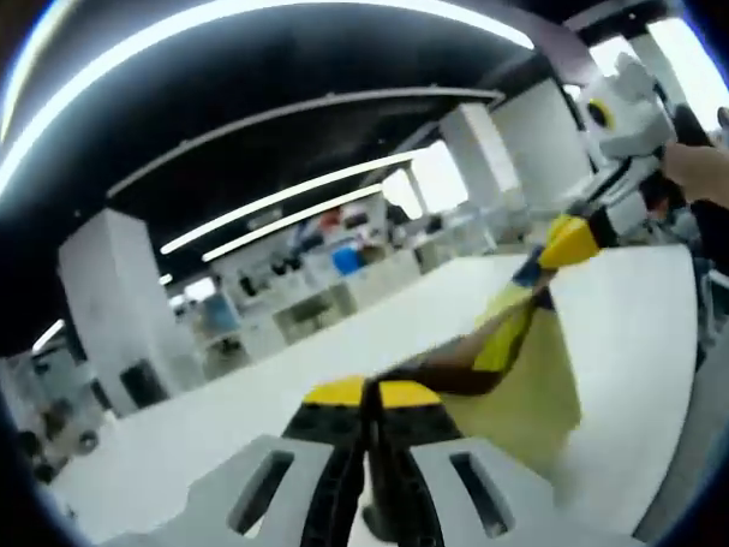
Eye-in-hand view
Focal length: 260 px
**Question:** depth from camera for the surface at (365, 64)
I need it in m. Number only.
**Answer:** 2.24

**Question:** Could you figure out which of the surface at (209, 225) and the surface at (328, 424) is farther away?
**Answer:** surface at (209, 225)

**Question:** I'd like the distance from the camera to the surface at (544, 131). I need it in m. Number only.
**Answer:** 3.28

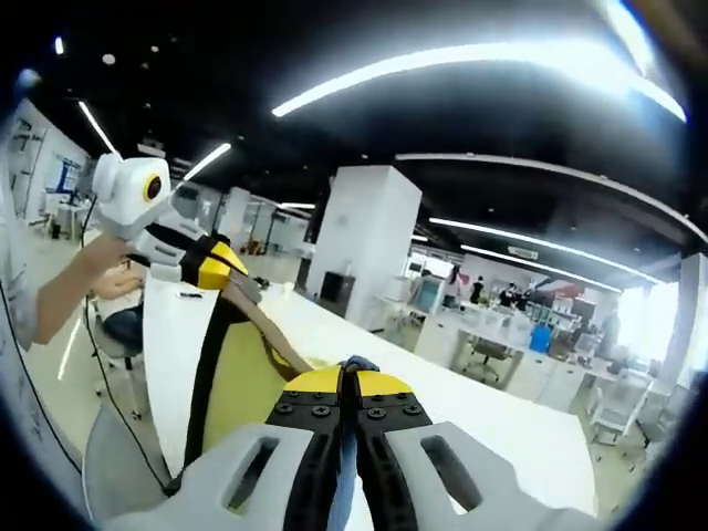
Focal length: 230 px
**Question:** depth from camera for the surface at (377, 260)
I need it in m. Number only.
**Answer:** 3.23

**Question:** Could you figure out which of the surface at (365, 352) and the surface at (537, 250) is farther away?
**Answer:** surface at (537, 250)

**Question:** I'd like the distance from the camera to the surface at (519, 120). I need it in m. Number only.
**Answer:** 1.48

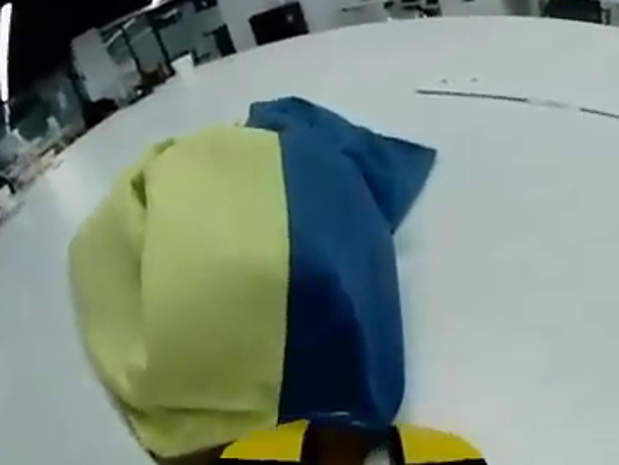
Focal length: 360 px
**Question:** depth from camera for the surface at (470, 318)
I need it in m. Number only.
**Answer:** 0.14

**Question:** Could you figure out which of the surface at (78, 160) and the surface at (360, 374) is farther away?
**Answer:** surface at (78, 160)

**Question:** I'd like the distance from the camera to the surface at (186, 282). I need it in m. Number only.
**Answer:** 0.12

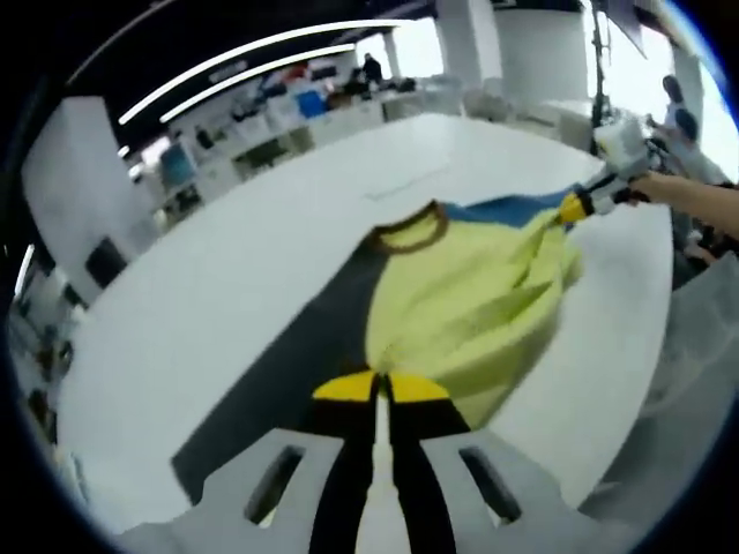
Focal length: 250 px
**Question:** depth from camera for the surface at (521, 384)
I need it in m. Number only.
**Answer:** 0.19

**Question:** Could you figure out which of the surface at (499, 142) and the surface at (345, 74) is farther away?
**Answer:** surface at (345, 74)

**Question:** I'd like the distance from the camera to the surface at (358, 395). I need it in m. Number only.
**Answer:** 0.09

